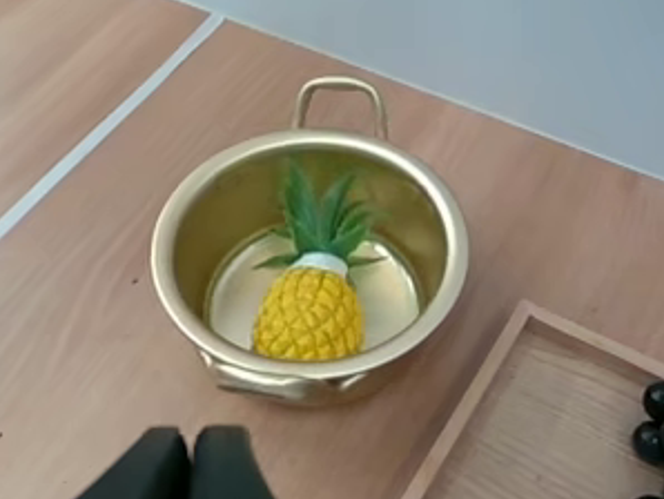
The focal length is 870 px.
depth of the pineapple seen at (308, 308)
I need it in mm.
about 445 millimeters
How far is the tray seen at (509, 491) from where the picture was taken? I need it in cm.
about 43.4 centimeters
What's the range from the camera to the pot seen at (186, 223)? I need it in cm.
about 47.8 centimeters
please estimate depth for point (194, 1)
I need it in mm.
about 695 millimeters
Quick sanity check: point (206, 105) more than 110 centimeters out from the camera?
no
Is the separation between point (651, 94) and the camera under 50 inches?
yes
